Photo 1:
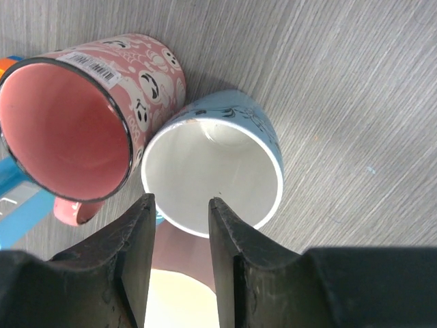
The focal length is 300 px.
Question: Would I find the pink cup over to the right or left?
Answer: Left

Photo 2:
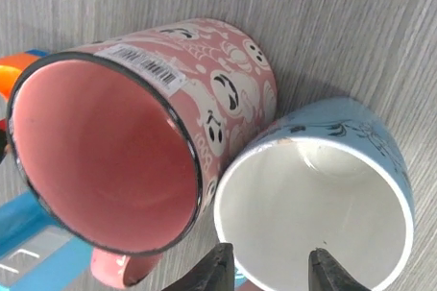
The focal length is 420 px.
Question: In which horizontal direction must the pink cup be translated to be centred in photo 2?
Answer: Right

